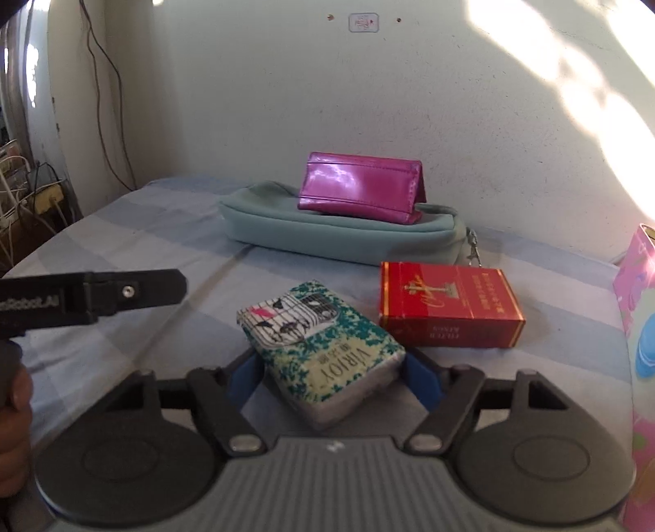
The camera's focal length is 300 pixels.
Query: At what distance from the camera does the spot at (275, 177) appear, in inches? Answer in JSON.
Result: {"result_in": 16.0}
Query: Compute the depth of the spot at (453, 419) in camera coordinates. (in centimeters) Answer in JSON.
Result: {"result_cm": 6.4}
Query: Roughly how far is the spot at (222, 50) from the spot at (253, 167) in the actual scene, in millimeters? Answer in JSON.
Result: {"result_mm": 189}
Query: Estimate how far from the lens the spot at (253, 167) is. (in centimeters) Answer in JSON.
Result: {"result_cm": 41.5}
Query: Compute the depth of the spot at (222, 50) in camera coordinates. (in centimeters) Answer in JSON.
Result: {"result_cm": 31.6}
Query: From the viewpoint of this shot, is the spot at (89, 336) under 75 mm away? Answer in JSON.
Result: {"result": false}
